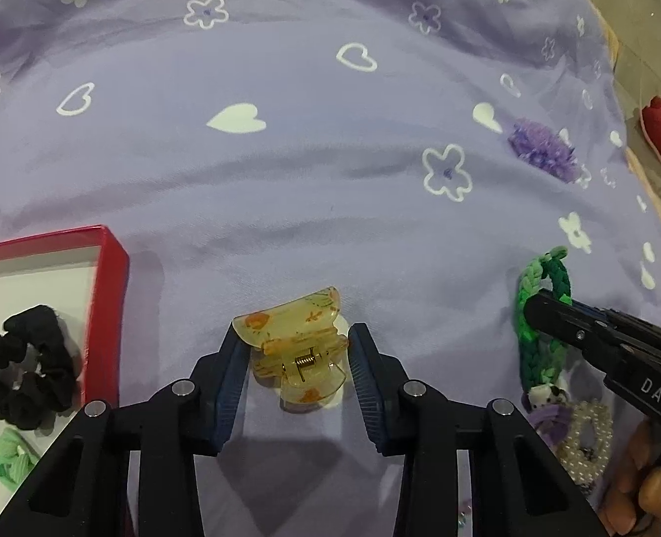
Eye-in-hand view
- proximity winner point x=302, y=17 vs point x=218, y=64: Point x=218, y=64.
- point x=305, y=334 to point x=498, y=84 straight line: 39cm.
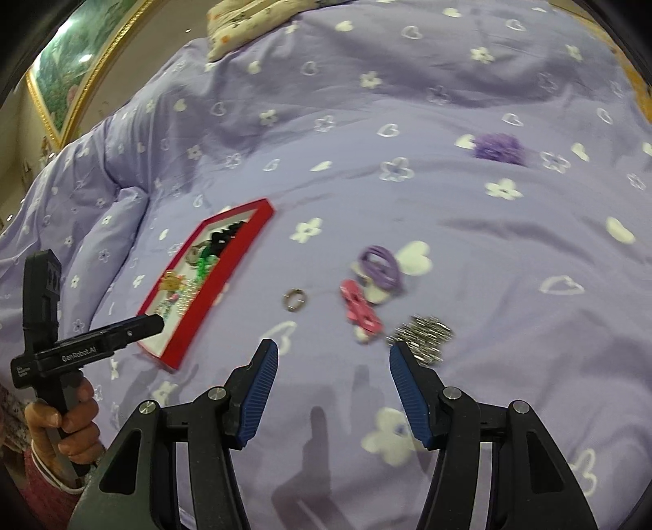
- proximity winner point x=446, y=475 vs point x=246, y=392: Point x=446, y=475.
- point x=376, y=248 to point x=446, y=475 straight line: 19cm.
